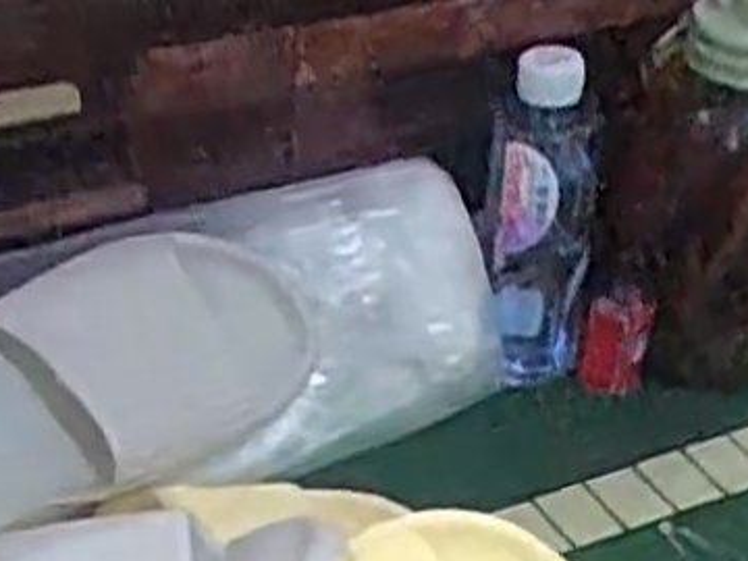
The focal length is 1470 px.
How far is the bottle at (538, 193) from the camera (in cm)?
79.5
